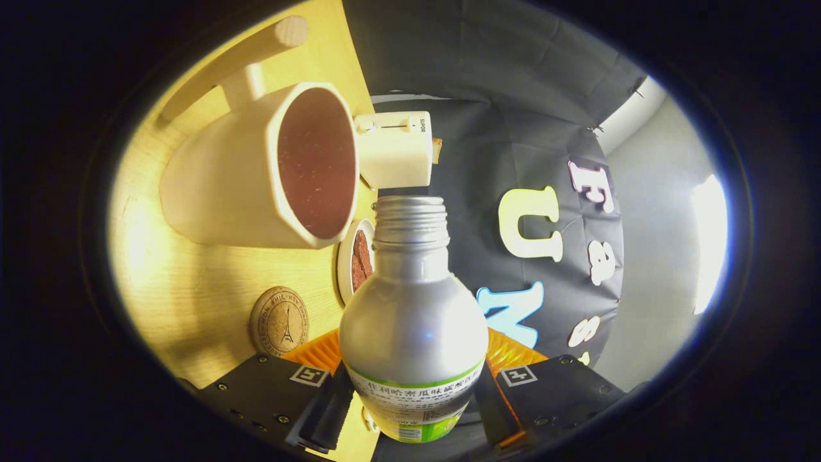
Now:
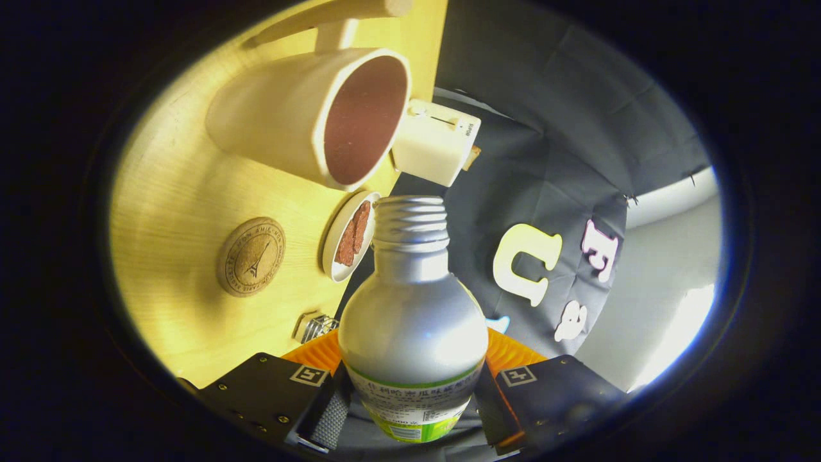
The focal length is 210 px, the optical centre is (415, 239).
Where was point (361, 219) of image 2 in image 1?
[361, 250]
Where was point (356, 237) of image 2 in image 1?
[365, 268]
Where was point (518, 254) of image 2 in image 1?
[520, 219]
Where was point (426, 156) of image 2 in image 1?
[394, 165]
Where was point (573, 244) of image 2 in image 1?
[566, 189]
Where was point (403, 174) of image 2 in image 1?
[380, 191]
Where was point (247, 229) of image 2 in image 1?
[263, 304]
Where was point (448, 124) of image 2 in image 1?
[400, 128]
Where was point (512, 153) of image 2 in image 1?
[468, 128]
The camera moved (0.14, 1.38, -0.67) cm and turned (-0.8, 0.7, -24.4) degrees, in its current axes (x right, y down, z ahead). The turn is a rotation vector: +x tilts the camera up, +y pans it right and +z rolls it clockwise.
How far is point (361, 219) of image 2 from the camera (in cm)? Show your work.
Match in image 1: (361, 250)
Lens distortion: small
Corrected for the turn = (361, 250) rotated by (0.8, -0.7, 24.4) degrees = (359, 223)
Parallax in y = 223 - 219 = 4 px, too small to triangulate
Estimated depth ≈ 39.7 cm
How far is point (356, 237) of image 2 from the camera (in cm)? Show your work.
Match in image 1: (365, 268)
Lens distortion: small
Corrected for the turn = (365, 268) rotated by (0.8, -0.7, 24.4) degrees = (355, 241)
Parallax in y = 241 - 237 = 4 px, too small to triangulate
Estimated depth ≈ 41.2 cm
